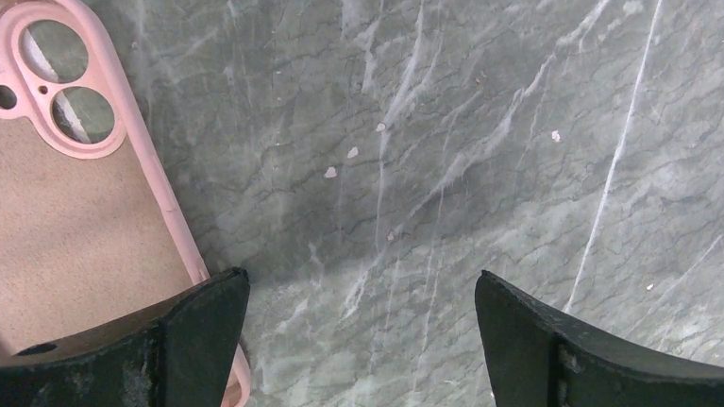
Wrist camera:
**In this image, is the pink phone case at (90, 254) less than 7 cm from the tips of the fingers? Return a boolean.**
false

